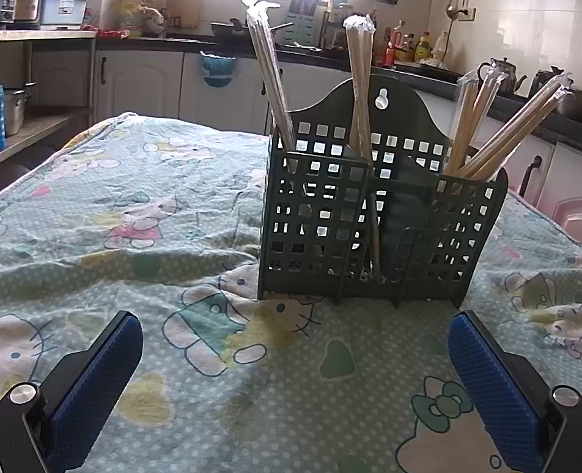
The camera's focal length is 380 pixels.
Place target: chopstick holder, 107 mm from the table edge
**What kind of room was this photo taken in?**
It was taken in a kitchen.

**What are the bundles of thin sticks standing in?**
They are standing in a dark plastic holder with square holes.

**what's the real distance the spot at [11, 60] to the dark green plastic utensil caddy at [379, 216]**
180.3 cm

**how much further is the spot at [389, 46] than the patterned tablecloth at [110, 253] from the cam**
151.7 cm

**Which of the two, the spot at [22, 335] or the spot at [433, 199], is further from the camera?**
the spot at [433, 199]

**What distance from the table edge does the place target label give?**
107 mm

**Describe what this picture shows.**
A dark plastic holder with wrapped bundles of thin sticks stands on a table with a cartoon-patterned cloth, with gripper fingers in front and cabinets and a cluttered counter behind.

